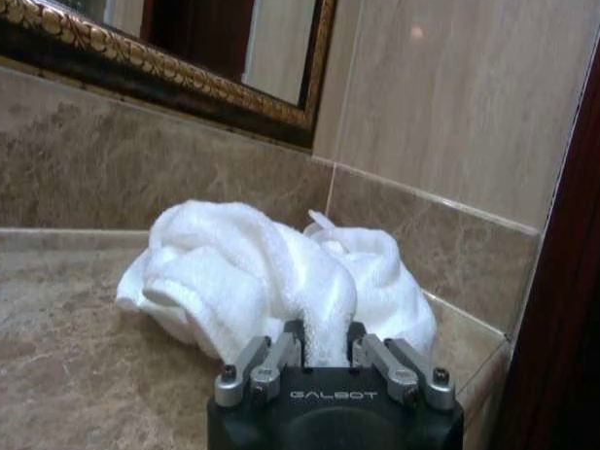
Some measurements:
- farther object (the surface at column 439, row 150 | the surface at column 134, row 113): surface at column 439, row 150
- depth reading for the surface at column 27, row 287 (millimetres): 225
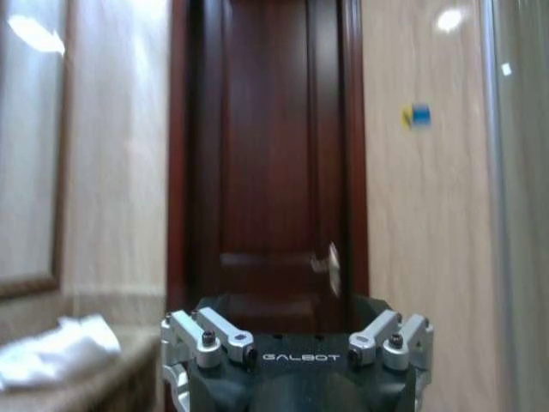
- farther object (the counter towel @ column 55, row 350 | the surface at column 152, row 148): surface at column 152, row 148
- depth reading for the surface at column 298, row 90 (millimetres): 1224
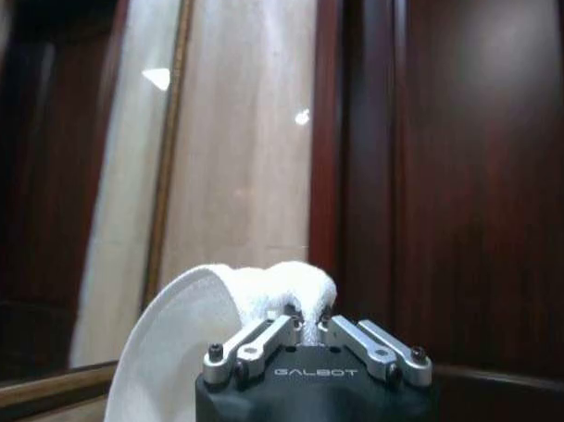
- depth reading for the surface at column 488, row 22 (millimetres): 783
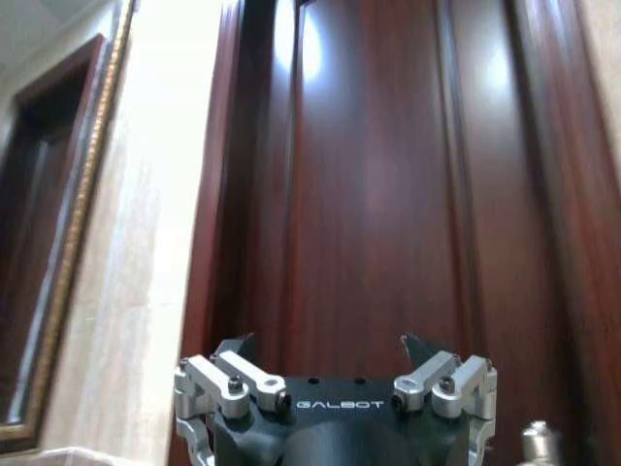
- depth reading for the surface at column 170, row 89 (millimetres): 1087
